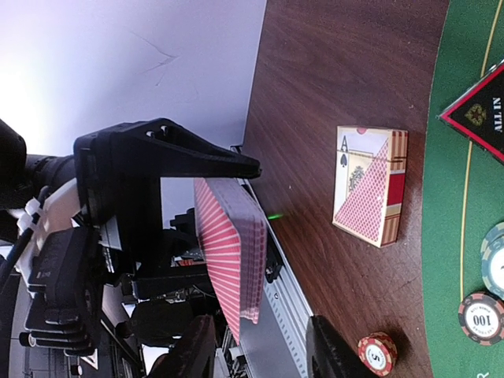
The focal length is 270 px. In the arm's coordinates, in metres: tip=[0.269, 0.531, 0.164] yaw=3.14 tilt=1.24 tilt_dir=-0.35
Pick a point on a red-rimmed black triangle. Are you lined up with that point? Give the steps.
Red-rimmed black triangle: pixel (475, 114)
Where the gripper would land, going straight down: (260, 330)
Gap right in the picture: about 0.015 m
Gap up in the picture: about 0.091 m
Picture right, in the arm's axes = (cos(yaw), sin(yaw)) = (cos(3.14), sin(3.14)) = (-1.000, 0.002)
Picture up, in the arm's axes = (-sin(yaw), cos(yaw)) = (-0.002, -1.000)
Move = gap right * picture right + gap up * picture up = 0.015 * (-1.000, 0.002) + 0.091 * (-0.002, -1.000) = (-0.015, -0.091) m
Target = tip + move = (0.269, 0.531) + (-0.015, -0.091) = (0.254, 0.440) m
Distance to move = sqrt((-0.015)^2 + (-0.091)^2) = 0.092 m
Lined up (within 0.02 m)? 0.092 >= 0.02, so no
